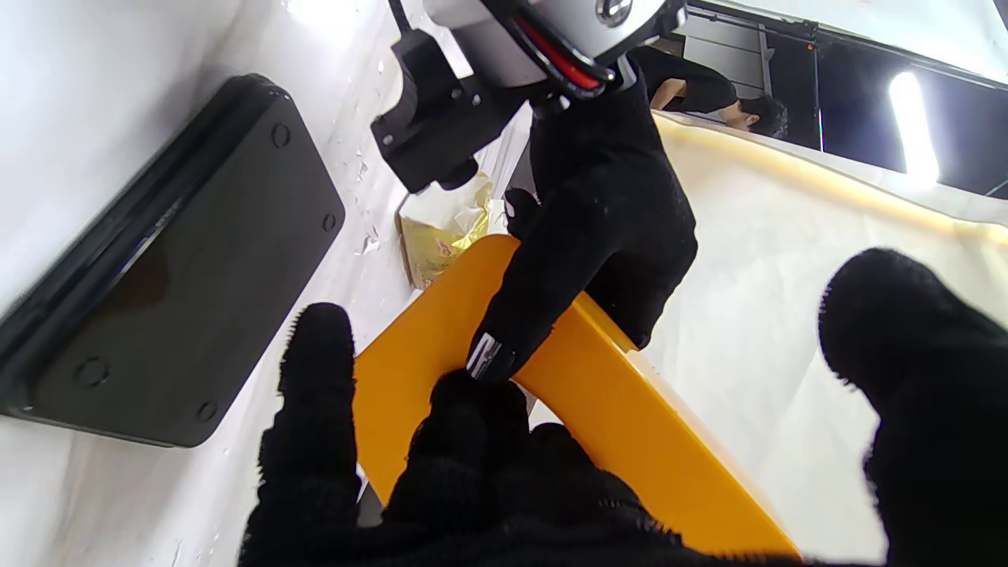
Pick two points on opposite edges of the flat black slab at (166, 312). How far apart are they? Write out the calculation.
Physical span: about 15.7 cm
Endpoints: (60, 426), (317, 152)
Span in pixels = sqrt((317 - 60)^2 + (426 - 152)^2) = 376 px
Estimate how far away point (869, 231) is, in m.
0.923
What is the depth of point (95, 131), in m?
0.147
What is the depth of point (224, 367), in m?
0.214
